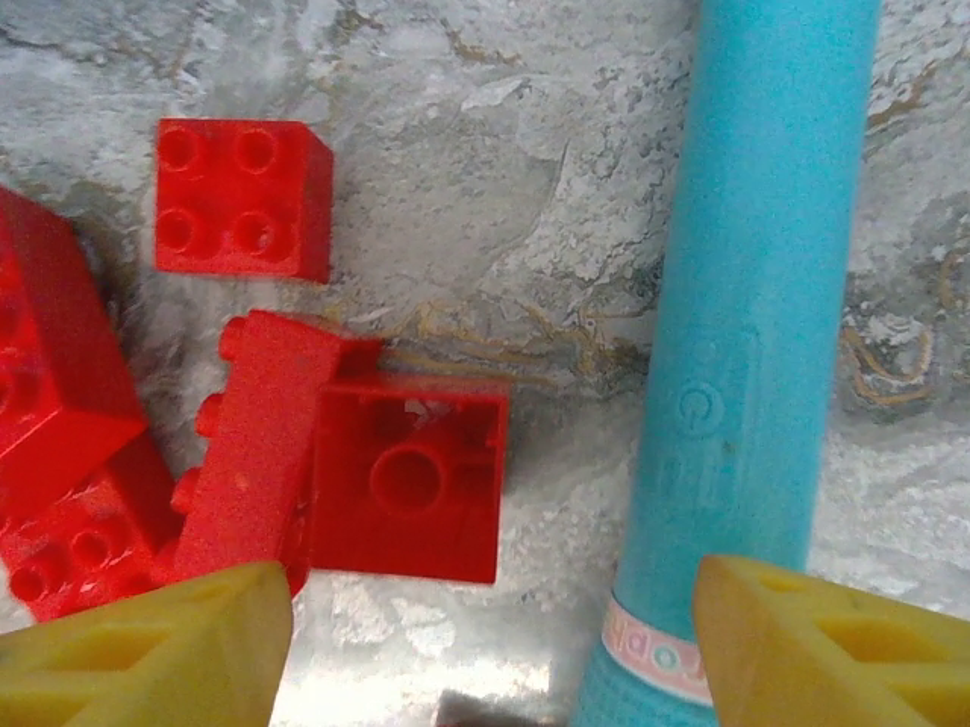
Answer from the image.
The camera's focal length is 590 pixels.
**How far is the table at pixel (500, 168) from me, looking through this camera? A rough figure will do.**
approx. 14cm

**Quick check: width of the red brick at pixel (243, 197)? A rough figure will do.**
approx. 4cm

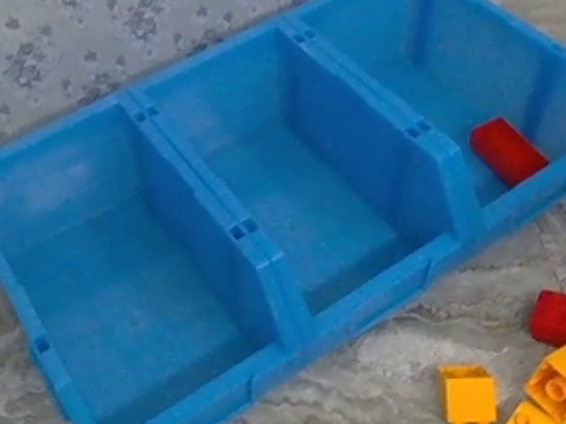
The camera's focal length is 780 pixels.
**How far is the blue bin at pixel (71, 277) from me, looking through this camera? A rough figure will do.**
approx. 63cm

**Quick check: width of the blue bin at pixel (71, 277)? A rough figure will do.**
approx. 25cm

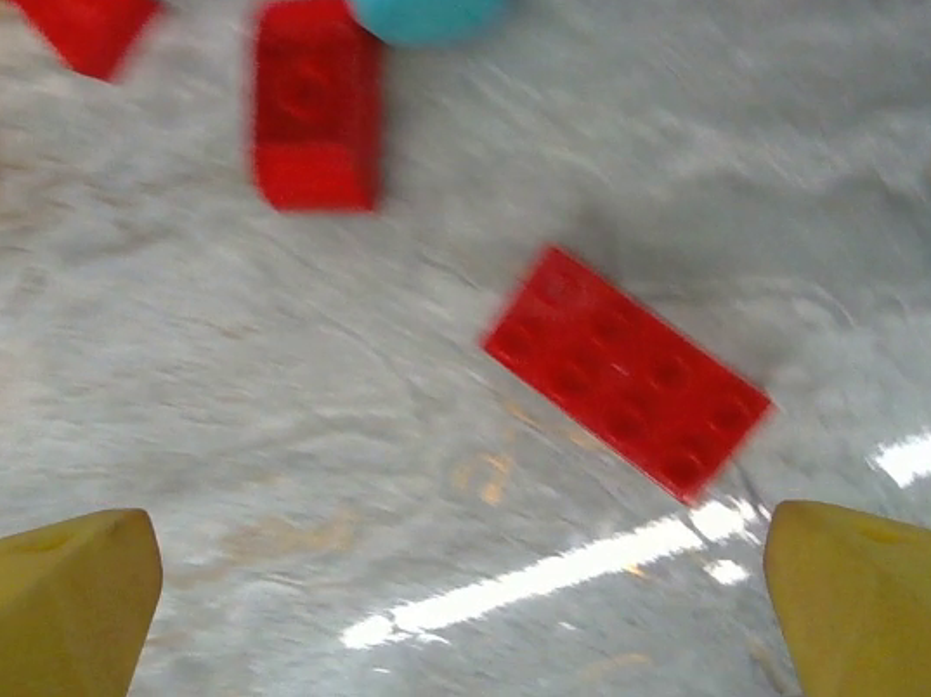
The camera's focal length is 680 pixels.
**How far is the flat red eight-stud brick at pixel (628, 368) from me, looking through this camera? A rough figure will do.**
approx. 16cm

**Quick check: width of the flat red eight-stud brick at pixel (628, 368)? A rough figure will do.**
approx. 3cm

